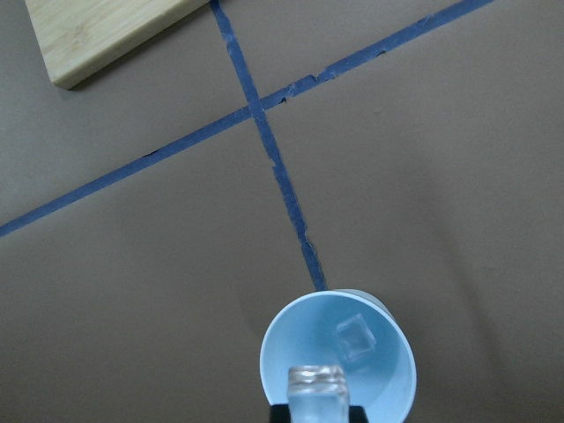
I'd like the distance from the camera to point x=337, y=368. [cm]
15.3

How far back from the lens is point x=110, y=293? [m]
0.338

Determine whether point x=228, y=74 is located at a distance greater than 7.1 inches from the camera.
yes

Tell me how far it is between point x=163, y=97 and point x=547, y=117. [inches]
10.8

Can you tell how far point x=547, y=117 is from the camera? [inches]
9.9

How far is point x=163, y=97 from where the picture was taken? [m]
0.330

